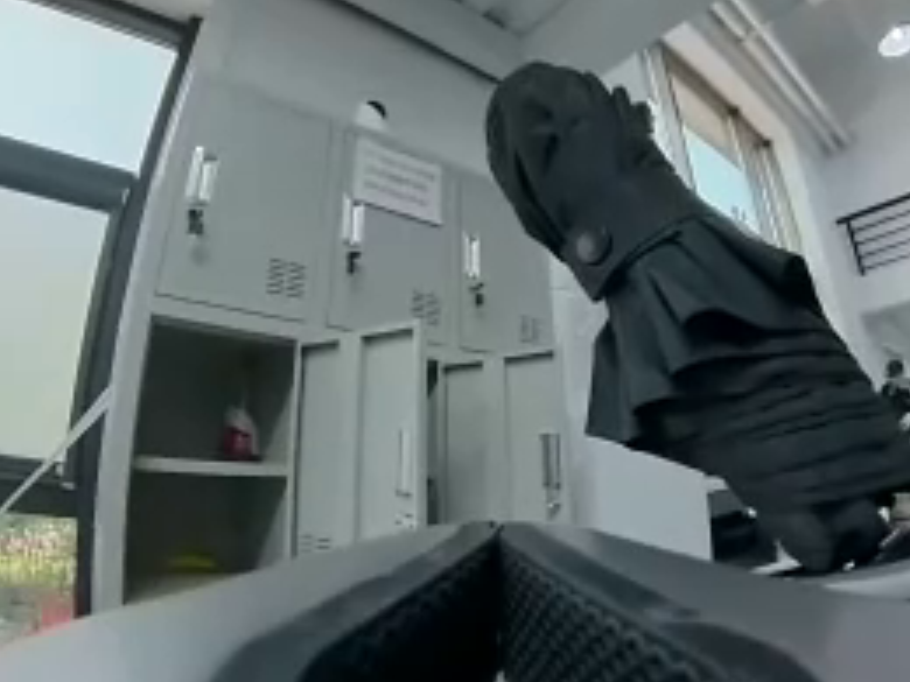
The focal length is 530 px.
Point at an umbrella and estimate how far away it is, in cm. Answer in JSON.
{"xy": [719, 323], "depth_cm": 17.0}
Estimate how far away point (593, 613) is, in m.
0.08
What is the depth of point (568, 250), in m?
0.23
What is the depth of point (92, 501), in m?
1.05
